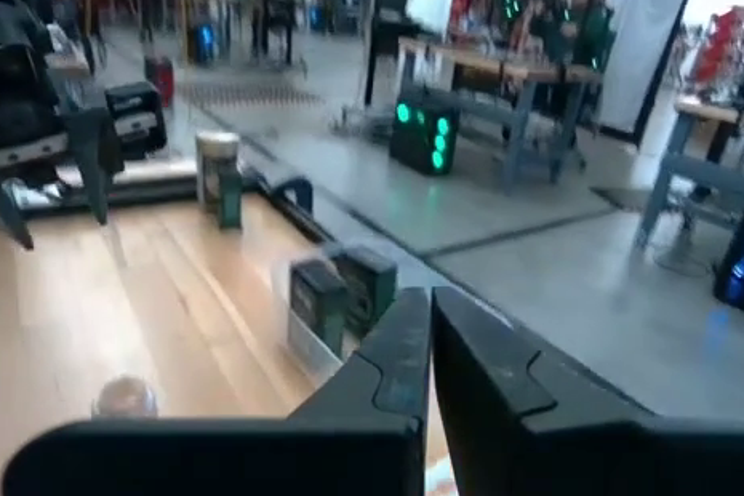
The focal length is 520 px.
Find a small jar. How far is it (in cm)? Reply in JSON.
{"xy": [218, 143], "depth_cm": 71.1}
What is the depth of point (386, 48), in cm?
426.6
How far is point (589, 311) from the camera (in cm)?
234.6
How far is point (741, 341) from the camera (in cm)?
226.6
